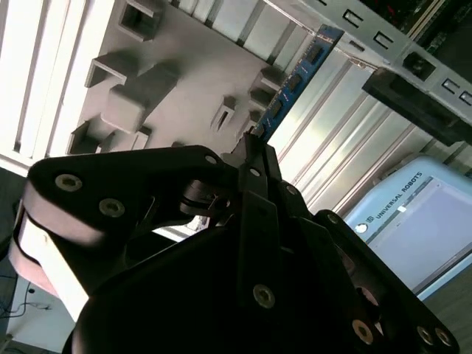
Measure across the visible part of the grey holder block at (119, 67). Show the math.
True size ≈ 5.3 cm
Opposite edges: (89, 71), (137, 66)
Size in the image = sqrt((137 - 89)^2 + (71 - 66)^2) = 48 px
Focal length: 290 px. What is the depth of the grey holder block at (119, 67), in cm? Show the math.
Distance from the camera = focal length * true size / size in the image = 290 * 5.3 / 48 = 32.0 cm
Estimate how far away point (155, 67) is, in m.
0.322
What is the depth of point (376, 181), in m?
0.377
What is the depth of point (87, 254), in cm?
7.2
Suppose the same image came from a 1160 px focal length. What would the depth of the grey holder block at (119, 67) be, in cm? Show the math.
Distance from the camera = focal length * true size / size in the image = 1160 * 5.3 / 48 = 128.1 cm
